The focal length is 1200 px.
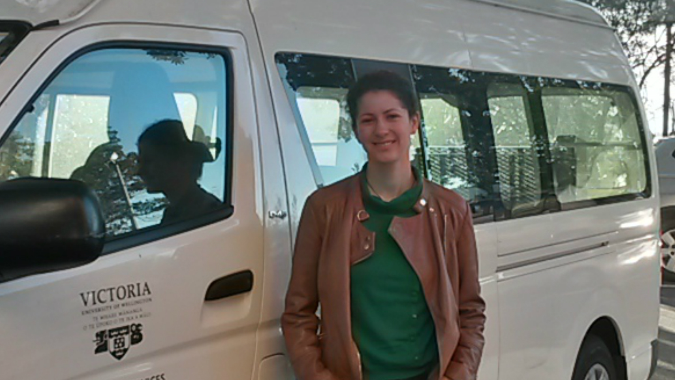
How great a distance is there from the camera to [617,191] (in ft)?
20.5

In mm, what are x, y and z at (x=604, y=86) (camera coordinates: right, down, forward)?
(1386, -536, 6397)

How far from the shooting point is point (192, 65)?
3402mm

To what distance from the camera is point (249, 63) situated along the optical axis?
360 centimetres

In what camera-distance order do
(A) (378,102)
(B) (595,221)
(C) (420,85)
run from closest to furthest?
(A) (378,102) → (C) (420,85) → (B) (595,221)

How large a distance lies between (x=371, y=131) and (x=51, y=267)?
1184mm

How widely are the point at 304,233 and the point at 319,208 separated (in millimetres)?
83

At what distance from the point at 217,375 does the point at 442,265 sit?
0.74 metres

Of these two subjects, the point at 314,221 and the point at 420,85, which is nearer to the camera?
the point at 314,221

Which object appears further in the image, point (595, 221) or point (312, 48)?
point (595, 221)

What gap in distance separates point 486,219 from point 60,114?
226cm

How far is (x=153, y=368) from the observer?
3.02m

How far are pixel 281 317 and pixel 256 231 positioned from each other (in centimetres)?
27

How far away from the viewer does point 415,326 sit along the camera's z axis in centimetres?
352

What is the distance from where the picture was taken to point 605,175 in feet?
20.1

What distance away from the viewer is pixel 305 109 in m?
3.82

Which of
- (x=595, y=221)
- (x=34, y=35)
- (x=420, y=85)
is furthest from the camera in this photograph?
(x=595, y=221)

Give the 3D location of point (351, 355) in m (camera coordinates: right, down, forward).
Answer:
(0.04, 0.47, 3.41)

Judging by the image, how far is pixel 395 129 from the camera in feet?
11.5

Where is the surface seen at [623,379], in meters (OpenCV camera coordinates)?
(1.49, 0.99, 6.29)

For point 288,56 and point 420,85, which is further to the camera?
point 420,85

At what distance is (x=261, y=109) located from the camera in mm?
3604

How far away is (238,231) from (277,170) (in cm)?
30
